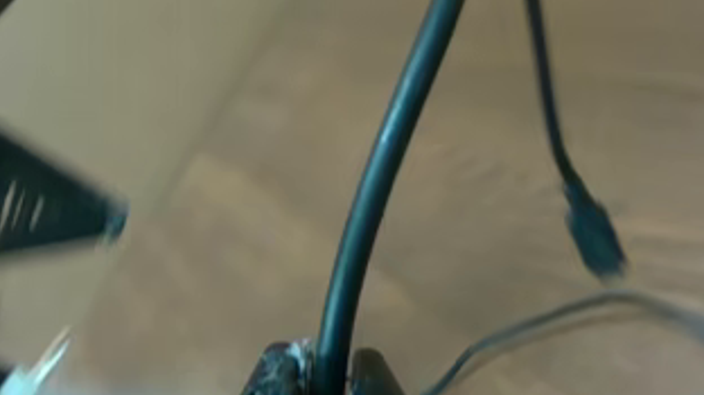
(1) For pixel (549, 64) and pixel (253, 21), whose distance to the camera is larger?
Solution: Pixel (253, 21).
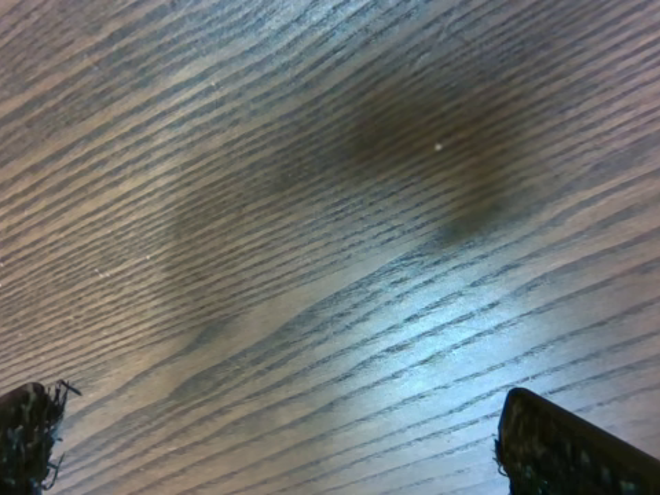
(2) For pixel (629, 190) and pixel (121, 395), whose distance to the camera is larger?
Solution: Pixel (121, 395).
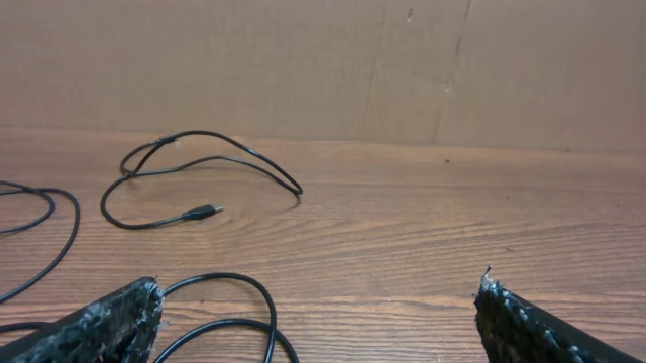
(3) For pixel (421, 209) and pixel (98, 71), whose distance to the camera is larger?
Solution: Pixel (98, 71).
